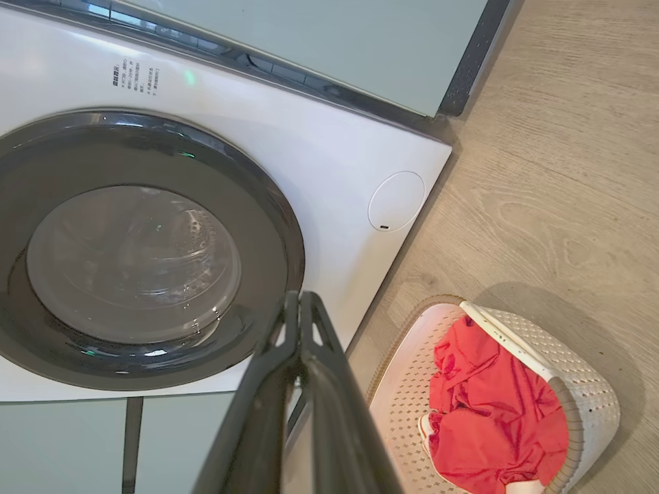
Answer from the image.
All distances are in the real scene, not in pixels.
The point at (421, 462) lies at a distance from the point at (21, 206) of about 64.9 cm.
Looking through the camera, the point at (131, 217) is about 46.8 cm away.
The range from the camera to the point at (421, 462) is 50.9 cm.
